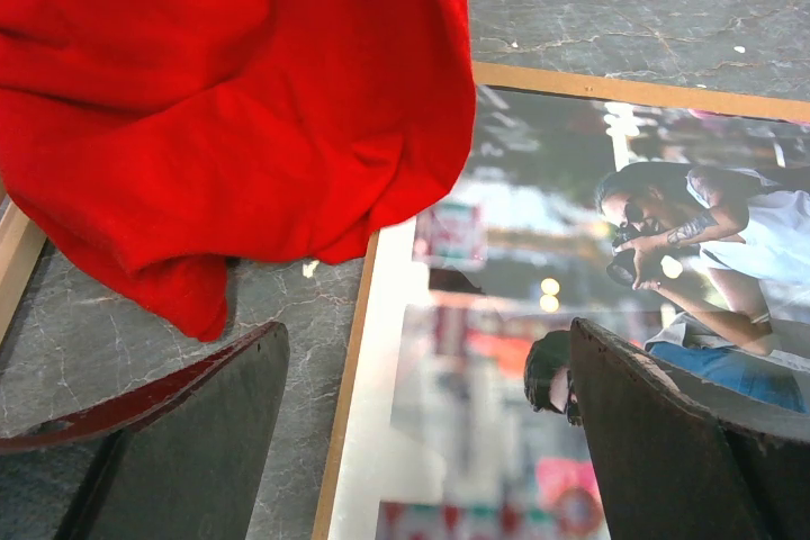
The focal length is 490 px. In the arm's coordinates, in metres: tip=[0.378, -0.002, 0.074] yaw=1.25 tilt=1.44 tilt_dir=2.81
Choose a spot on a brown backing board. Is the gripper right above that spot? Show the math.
Brown backing board: pixel (494, 75)
Spot straight below the gripper: (423, 391)
Offset right in the picture ~ 0.043 m
Offset up in the picture ~ 0.193 m
Picture right, in the arm's axes = (cos(yaw), sin(yaw)) = (cos(1.25), sin(1.25)) = (0.315, 0.949)
Picture up, in the arm's axes = (-sin(yaw), cos(yaw)) = (-0.949, 0.315)
Move = offset right * picture right + offset up * picture up = 0.043 * (0.315, 0.949) + 0.193 * (-0.949, 0.315) = (-0.170, 0.102) m
Goal = tip + move = (0.378, -0.002) + (-0.170, 0.102) = (0.208, 0.100) m
Distance to move = sqrt((-0.170)**2 + 0.102**2) = 0.198 m
Lined up (within 0.02 m)? 0.198 >= 0.02, so no
